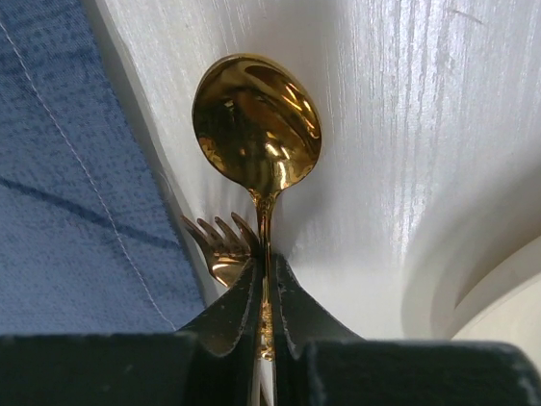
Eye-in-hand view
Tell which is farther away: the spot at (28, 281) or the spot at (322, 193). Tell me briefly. Looks like the spot at (28, 281).
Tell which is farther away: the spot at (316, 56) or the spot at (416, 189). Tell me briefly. Looks like the spot at (416, 189).
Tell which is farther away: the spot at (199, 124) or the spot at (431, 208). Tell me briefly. Looks like the spot at (431, 208).
